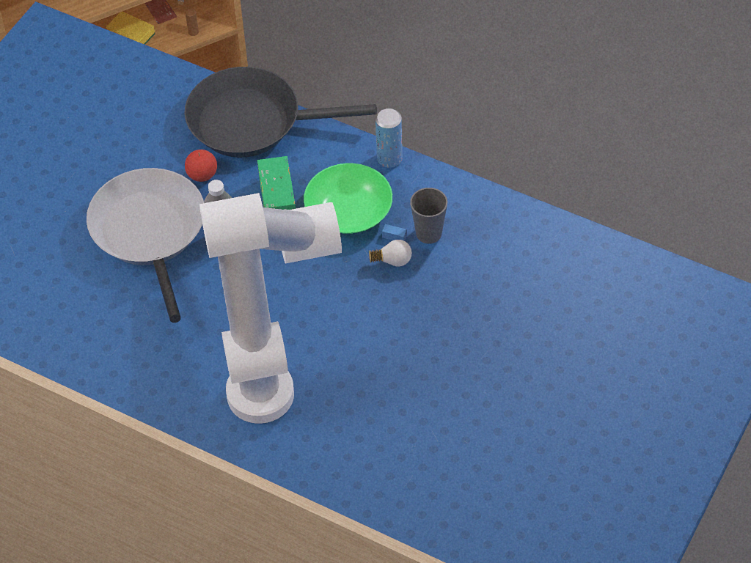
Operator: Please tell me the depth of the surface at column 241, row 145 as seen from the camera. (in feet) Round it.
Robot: roughly 13 feet
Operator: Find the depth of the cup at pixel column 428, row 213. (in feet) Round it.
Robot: roughly 13 feet
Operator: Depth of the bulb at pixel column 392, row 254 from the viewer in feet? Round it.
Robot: roughly 12 feet
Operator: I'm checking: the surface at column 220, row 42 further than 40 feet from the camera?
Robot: no
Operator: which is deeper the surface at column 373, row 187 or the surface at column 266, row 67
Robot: the surface at column 266, row 67
